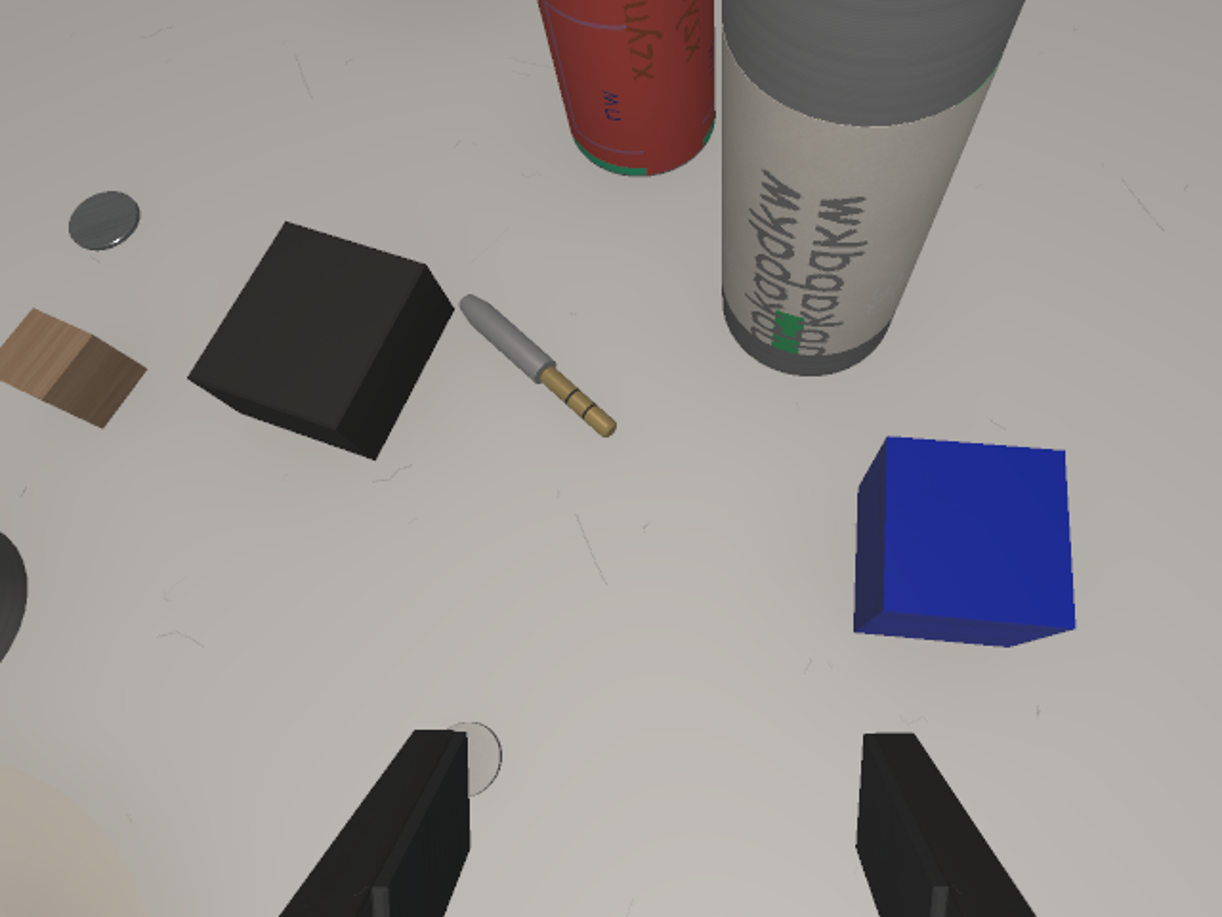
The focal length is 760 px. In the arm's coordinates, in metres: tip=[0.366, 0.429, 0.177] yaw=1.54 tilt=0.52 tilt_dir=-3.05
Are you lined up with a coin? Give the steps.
Coin: at (480, 755)
Where the gripper would land: (686, 767)
Gap right in the picture ~ -0.056 m
Gap up in the picture ~ 0.002 m
Picture right, in the arm's axes = (cos(yaw), sin(yaw)) = (cos(1.54), sin(1.54)) = (0.031, 1.000)
Picture up, in the arm's axes = (-sin(yaw), cos(yaw)) = (-1.000, 0.031)
Move = gap right * picture right + gap up * picture up = -0.056 * (0.031, 1.000) + 0.002 * (-1.000, 0.031) = (-0.004, -0.056) m
Target = tip + move = (0.366, 0.429) + (-0.004, -0.056) = (0.362, 0.373) m
Length of the move = sqrt((-0.004)**2 + (-0.056)**2) = 0.056 m
Lined up (within 0.02 m)? 0.056 >= 0.02, so no
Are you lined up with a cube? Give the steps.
Cube: at (963, 543)
Where the gripper would land: (686, 767)
Gap right in the picture ~ 0.067 m
Gap up in the picture ~ 0.052 m
Picture right, in the arm's axes = (cos(yaw), sin(yaw)) = (cos(1.54), sin(1.54)) = (0.031, 1.000)
Picture up, in the arm's axes = (-sin(yaw), cos(yaw)) = (-1.000, 0.031)
Move = gap right * picture right + gap up * picture up = 0.067 * (0.031, 1.000) + 0.052 * (-1.000, 0.031) = (-0.050, 0.069) m
Target = tip + move = (0.366, 0.429) + (-0.050, 0.069) = (0.316, 0.498) m
Length of the move = sqrt((-0.050)**2 + 0.069**2) = 0.085 m
Lined up (within 0.02 m)? 0.085 >= 0.02, so no
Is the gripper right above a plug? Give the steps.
Plug: at (533, 362)
Where the gripper would land: (686, 767)
Gap right in the picture ~ -0.049 m
Gap up in the picture ~ 0.119 m
Picture right, in the arm's axes = (cos(yaw), sin(yaw)) = (cos(1.54), sin(1.54)) = (0.031, 1.000)
Picture up, in the arm's axes = (-sin(yaw), cos(yaw)) = (-1.000, 0.031)
Move = gap right * picture right + gap up * picture up = -0.049 * (0.031, 1.000) + 0.119 * (-1.000, 0.031) = (-0.121, -0.045) m
Target = tip + move = (0.366, 0.429) + (-0.121, -0.045) = (0.245, 0.384) m
Length of the move = sqrt((-0.121)**2 + (-0.045)**2) = 0.129 m
Lined up (within 0.02 m)? 0.129 >= 0.02, so no
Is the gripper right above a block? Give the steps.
Block: at (327, 339)
Where the gripper would land: (686, 767)
Gap right in the picture ~ -0.106 m
Gap up in the picture ~ 0.117 m
Picture right, in the arm's axes = (cos(yaw), sin(yaw)) = (cos(1.54), sin(1.54)) = (0.031, 1.000)
Picture up, in the arm's axes = (-sin(yaw), cos(yaw)) = (-1.000, 0.031)
Move = gap right * picture right + gap up * picture up = -0.106 * (0.031, 1.000) + 0.117 * (-1.000, 0.031) = (-0.120, -0.102) m
Target = tip + move = (0.366, 0.429) + (-0.120, -0.102) = (0.246, 0.327) m
Length of the move = sqrt((-0.120)**2 + (-0.102)**2) = 0.157 m
Lined up (within 0.02 m)? 0.157 >= 0.02, so no
